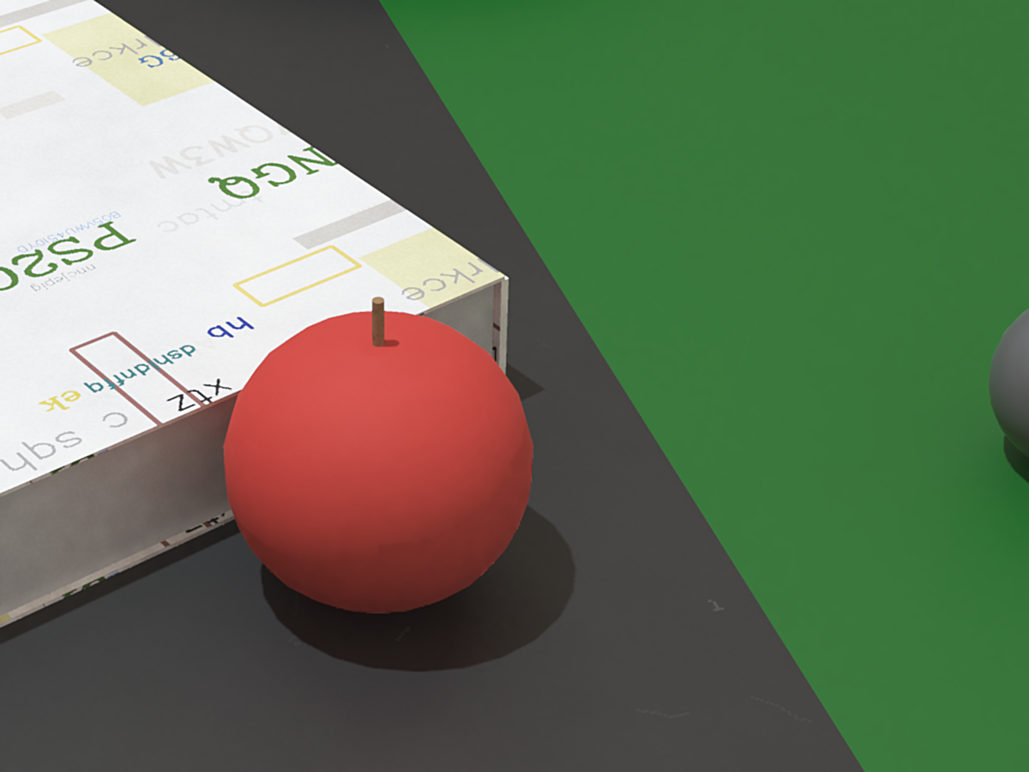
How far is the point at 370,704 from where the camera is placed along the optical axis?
481mm

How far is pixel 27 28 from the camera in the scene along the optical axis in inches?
25.16

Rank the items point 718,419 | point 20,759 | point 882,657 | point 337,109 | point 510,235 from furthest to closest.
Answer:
point 337,109, point 510,235, point 718,419, point 882,657, point 20,759

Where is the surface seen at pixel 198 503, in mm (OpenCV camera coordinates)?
(-67, 25, 521)

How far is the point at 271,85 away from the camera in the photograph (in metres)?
0.686

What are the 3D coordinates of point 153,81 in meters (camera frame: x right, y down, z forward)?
(-0.090, -0.076, 0.618)

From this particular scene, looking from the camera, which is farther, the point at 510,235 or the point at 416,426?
the point at 510,235

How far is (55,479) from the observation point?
0.490 metres

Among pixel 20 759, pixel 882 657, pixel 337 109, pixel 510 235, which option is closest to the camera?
pixel 20 759

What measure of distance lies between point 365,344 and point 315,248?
8.0 centimetres

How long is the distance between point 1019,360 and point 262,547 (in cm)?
17.0

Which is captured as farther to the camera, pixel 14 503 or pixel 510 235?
pixel 510 235

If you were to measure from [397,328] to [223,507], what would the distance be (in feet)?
0.219

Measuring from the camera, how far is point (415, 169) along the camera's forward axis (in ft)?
2.134

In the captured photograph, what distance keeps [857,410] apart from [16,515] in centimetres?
19.5

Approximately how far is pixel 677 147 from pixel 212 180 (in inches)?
5.67

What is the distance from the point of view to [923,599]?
0.513m

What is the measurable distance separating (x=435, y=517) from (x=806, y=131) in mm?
242

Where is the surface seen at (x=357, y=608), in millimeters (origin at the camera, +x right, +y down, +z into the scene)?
(-31, 44, 488)

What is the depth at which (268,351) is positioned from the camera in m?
0.522

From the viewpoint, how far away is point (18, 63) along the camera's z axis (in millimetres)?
624

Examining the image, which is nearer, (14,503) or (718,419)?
(14,503)

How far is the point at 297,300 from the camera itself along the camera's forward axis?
53.8cm
